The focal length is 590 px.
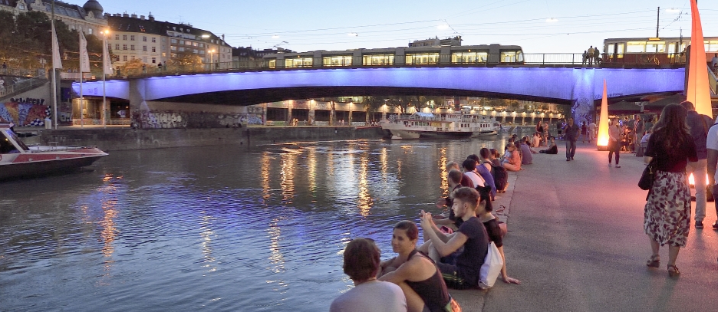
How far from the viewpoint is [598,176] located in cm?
1638

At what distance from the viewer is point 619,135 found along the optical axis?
62.4ft

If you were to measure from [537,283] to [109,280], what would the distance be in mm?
5729

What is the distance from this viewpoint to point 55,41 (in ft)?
121

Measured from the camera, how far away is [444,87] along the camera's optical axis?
44.6 metres

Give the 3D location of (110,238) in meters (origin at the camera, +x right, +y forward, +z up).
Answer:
(-4.70, 11.23, -1.56)

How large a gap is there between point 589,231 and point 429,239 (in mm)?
4027

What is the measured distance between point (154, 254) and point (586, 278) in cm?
676

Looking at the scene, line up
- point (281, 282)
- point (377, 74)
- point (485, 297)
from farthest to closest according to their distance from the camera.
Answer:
point (377, 74) > point (281, 282) > point (485, 297)

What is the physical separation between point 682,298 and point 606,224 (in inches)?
154

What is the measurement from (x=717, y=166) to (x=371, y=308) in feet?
16.7

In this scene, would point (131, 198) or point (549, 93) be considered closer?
point (131, 198)

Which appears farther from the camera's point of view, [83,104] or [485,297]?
[83,104]

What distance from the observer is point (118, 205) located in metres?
15.7

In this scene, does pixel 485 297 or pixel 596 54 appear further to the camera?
pixel 596 54

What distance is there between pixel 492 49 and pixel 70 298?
156 ft

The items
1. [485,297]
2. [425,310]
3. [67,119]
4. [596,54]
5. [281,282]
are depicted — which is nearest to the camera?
[425,310]

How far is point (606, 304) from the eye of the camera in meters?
5.28

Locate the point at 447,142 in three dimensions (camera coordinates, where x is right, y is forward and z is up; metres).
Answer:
(9.00, 60.33, 1.41)

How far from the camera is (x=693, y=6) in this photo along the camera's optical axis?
12726 mm

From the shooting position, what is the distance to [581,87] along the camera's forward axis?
132 ft

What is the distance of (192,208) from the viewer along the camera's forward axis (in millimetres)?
14924

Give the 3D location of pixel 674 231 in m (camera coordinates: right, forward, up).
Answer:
(3.15, 5.94, -0.76)
